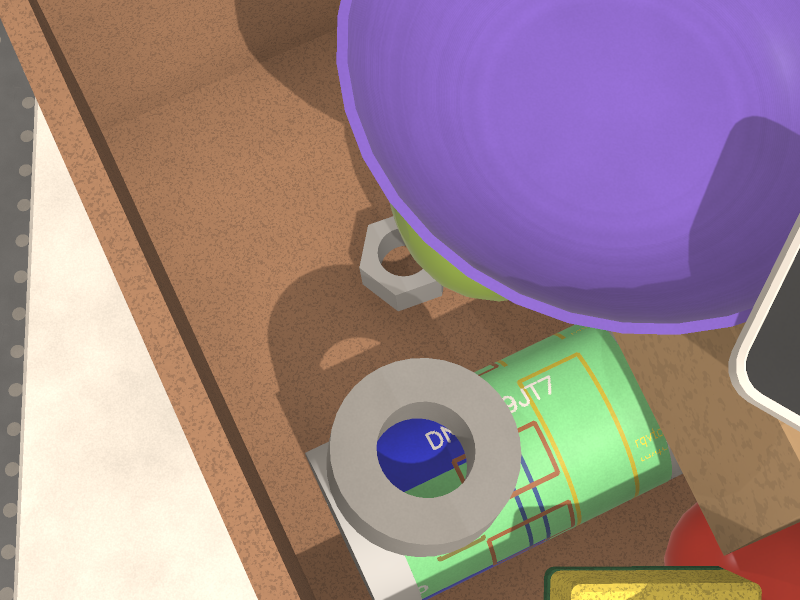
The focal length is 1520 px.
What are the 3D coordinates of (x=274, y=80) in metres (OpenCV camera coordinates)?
(-0.053, -0.093, 0.645)

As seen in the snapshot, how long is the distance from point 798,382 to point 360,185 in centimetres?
27.1

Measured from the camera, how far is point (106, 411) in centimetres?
59.6

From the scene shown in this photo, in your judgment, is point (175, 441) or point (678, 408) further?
point (175, 441)

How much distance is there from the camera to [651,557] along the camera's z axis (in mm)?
560

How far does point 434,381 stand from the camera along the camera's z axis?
1.631 ft

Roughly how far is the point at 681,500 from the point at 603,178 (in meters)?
0.168

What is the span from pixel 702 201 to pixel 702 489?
0.098m

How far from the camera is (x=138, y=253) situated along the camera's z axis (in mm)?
378

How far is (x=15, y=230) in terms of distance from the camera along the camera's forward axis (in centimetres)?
132.1

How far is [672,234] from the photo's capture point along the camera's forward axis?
0.444 meters

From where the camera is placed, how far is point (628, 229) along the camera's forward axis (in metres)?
0.444

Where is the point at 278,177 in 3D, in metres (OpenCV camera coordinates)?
(-0.050, -0.050, 0.627)

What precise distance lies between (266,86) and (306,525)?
191 mm

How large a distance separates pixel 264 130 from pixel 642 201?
23.2cm

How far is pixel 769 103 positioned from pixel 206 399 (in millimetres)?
202

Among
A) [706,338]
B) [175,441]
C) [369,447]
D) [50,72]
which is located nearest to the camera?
[50,72]

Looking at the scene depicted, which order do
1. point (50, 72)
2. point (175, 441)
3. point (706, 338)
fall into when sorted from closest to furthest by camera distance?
point (50, 72), point (706, 338), point (175, 441)

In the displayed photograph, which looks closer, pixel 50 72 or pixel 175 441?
pixel 50 72

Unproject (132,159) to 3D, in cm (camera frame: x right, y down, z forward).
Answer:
(-11.1, -5.9, 63.4)

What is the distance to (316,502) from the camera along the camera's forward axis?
57.4 cm

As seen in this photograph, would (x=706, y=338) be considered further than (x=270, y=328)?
No

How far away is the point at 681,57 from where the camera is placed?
46.3cm
